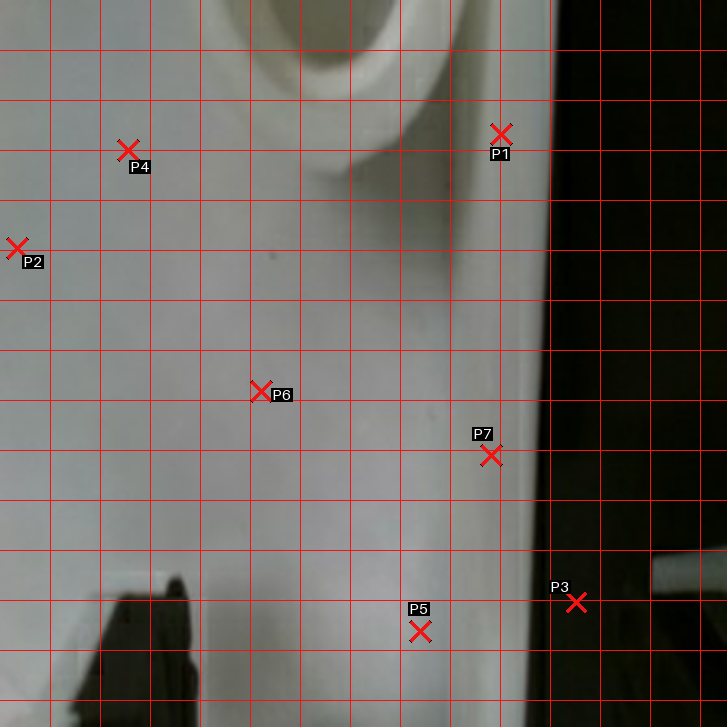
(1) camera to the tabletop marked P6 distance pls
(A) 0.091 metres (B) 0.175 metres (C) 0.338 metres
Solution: (A)
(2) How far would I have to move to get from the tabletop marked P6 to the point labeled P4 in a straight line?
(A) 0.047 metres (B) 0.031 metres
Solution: (B)
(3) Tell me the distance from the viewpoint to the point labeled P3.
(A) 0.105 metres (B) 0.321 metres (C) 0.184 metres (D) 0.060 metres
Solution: (A)
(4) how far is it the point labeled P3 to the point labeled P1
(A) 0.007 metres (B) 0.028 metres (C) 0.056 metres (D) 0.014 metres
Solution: (C)
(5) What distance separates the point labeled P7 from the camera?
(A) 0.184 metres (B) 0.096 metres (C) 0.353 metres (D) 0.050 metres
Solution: (B)
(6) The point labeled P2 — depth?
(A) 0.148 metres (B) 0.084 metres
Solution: (B)
